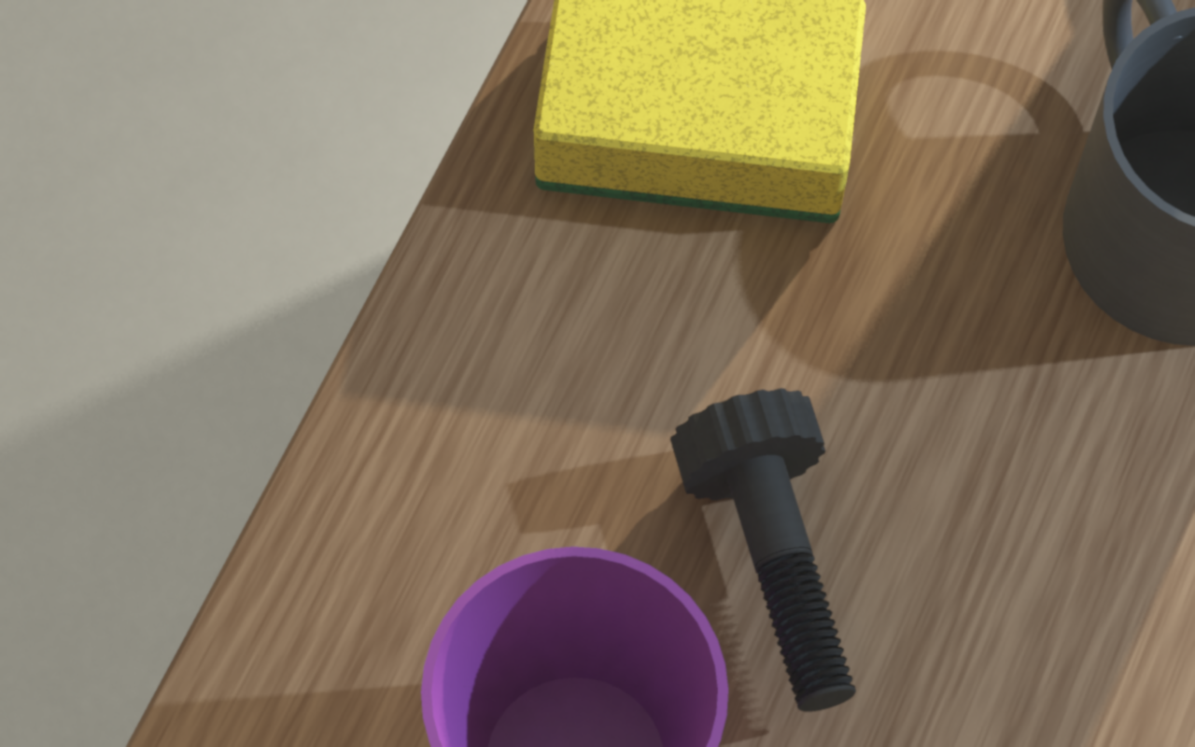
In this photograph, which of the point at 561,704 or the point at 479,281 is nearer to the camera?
the point at 561,704

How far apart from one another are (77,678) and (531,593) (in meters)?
1.021

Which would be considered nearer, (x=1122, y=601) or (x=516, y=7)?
(x=1122, y=601)

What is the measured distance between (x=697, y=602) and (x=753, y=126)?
0.530 feet

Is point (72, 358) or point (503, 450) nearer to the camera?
point (503, 450)

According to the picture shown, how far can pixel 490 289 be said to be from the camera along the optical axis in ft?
3.108

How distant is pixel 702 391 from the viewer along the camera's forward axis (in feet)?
3.058

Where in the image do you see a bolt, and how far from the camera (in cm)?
(757, 479), 88.3 cm

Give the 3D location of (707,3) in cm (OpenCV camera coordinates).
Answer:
(3.8, -12.7, 94.8)

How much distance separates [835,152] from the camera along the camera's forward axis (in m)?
0.925

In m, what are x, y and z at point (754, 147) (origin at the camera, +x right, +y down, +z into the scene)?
(0.053, -0.076, 0.925)

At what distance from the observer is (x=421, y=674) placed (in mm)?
891

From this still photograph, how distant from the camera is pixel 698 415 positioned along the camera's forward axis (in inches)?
34.80

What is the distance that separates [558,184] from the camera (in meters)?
0.958

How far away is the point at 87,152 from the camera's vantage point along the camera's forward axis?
1956 mm

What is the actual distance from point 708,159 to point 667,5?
60 mm

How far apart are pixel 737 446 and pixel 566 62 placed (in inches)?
6.07

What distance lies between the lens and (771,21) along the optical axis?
946 mm
